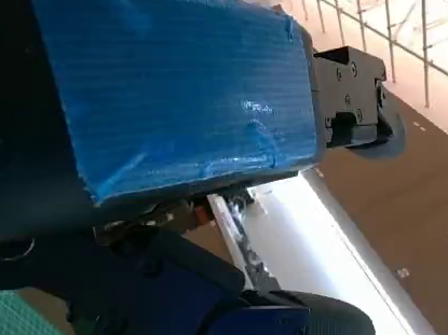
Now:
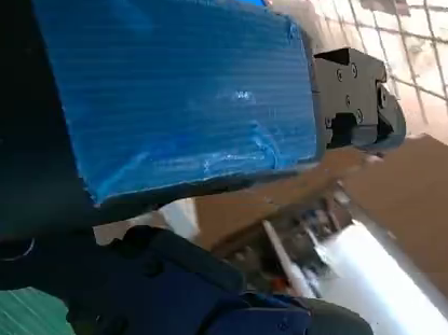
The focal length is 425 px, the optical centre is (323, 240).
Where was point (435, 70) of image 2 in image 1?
[382, 7]
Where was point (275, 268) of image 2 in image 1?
[199, 200]
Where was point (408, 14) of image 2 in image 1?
out of view
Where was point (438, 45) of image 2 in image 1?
out of view
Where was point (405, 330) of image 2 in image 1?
[326, 269]
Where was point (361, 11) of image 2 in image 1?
out of view
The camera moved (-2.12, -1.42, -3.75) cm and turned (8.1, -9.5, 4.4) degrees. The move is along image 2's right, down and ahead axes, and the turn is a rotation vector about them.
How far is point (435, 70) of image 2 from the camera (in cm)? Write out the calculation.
In image 1: (382, 7)
Lens distortion: small
Without the rotation = (382, 7) rotated by (-8.1, 9.5, -4.4) degrees = (434, 68)
Parallax in y = 68 - 70 = -2 px, too small to triangulate
Estimated depth ~ 391.6 cm
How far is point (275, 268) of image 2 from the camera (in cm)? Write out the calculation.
In image 1: (199, 200)
Lens distortion: small
Without the rotation = (199, 200) rotated by (-8.1, 9.5, -4.4) degrees = (272, 267)
Parallax in x = 272 - 275 = -3 px, too small to triangulate
Estimated depth ~ 314.8 cm
